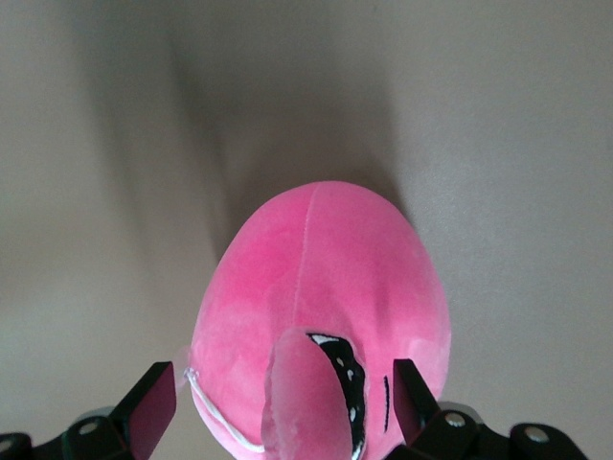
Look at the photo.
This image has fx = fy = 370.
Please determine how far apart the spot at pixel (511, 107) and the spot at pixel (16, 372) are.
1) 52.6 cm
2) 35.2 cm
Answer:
1
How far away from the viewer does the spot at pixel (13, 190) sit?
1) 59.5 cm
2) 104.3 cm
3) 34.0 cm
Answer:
3
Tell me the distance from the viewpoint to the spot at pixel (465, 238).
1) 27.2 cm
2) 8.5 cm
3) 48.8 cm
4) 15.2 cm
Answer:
1
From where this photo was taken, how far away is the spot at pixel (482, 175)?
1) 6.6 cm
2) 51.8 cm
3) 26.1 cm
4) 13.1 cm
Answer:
3
